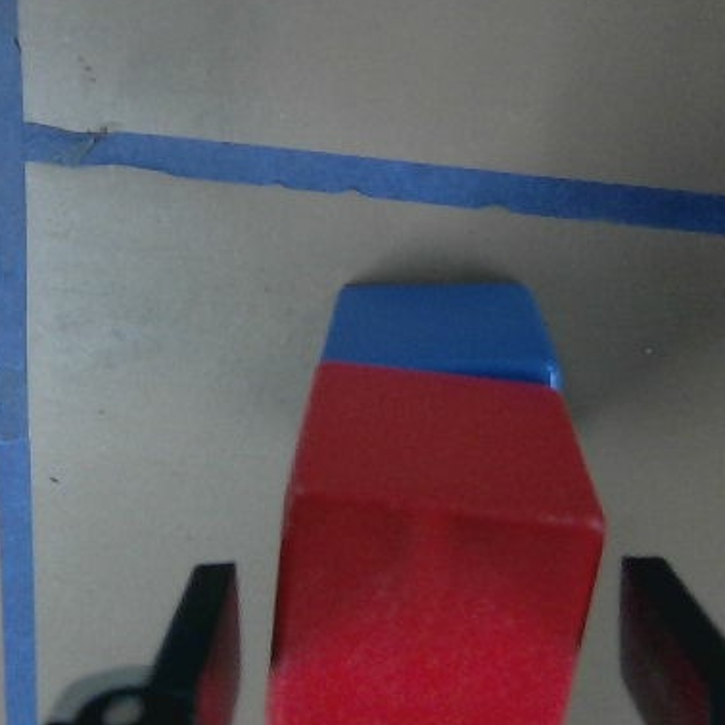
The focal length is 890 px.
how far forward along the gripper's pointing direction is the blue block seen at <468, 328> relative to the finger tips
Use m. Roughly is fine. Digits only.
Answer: 0.04
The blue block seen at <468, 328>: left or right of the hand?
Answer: right
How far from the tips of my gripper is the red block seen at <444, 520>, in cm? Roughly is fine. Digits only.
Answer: 3
